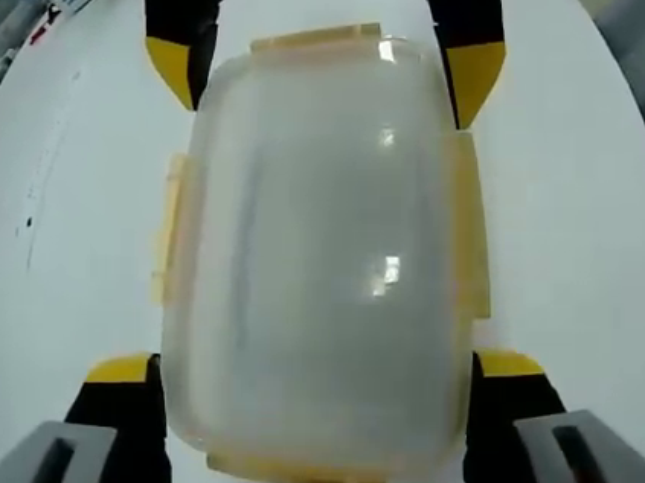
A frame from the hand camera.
point-to-point distance the surface at x=217, y=239–the surface at x=542, y=316:
190 millimeters
depth to the surface at x=310, y=121:
186 millimeters
distance from camera to the surface at x=400, y=128:
175 millimeters
